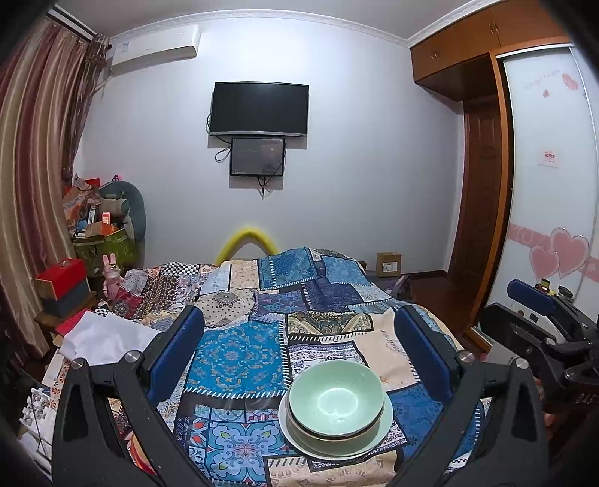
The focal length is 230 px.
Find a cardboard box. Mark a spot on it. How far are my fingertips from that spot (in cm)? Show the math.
Where the fingertips would meet: at (300, 302), depth ~ 13.1 cm
Cardboard box: at (388, 261), depth ~ 173.9 cm
Ahead = object depth - fingertip depth = 173.9 - 13.1 = 160.8 cm
Right of the fingertips ~ 69.6 cm
Down from the fingertips ~ 11.4 cm
Straight-line distance = sqrt(ahead**2 + right**2 + down**2) = sqrt(160.8**2 + 69.6**2 + 11.4**2) = 175.6 cm
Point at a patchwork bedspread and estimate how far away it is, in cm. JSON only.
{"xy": [283, 313], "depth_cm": 65.1}
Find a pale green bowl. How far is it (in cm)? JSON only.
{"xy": [336, 398], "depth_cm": 32.1}
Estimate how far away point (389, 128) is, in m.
1.733
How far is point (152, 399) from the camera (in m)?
0.059
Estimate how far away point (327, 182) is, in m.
1.774
